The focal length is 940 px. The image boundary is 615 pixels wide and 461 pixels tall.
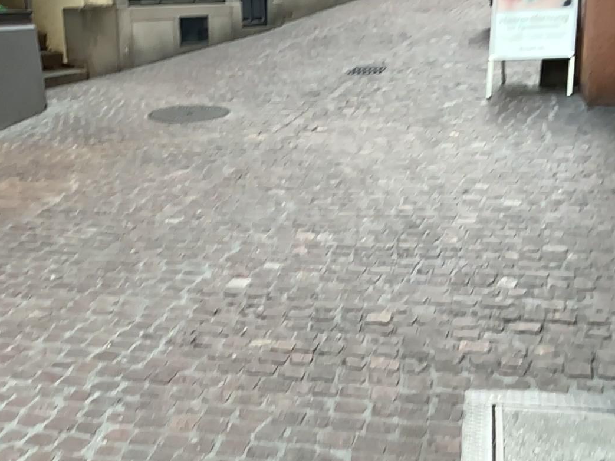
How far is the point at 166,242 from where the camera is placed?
4877 mm

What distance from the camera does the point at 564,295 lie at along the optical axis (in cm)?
387

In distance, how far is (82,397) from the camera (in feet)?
10.5

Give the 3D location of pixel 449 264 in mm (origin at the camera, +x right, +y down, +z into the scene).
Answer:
(627, 154, 4277)

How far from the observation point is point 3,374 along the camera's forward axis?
134 inches

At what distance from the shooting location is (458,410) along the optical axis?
302 cm

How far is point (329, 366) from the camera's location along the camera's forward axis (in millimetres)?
3358

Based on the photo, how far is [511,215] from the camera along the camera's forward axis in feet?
16.1

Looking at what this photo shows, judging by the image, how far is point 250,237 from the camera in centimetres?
485

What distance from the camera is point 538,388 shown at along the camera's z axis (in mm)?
3152
